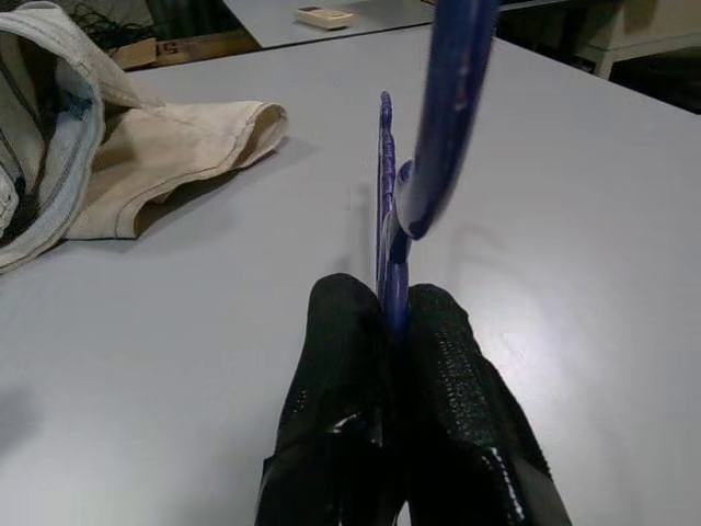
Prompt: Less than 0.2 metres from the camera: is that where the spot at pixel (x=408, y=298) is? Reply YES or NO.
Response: YES.

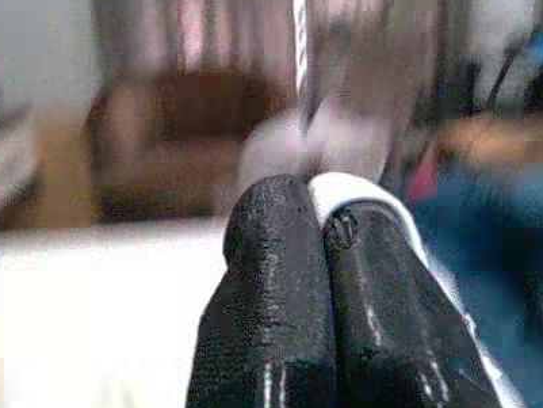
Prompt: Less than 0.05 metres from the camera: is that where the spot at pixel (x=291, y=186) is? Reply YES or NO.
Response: NO.

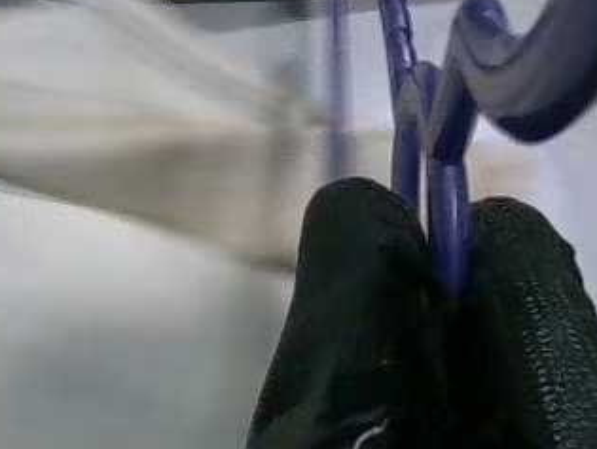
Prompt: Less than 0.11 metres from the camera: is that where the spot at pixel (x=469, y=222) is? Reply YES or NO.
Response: YES.

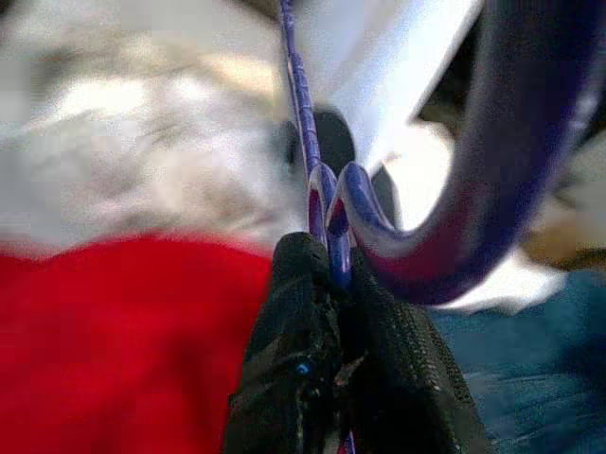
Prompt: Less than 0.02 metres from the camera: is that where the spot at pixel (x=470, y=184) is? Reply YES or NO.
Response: NO.

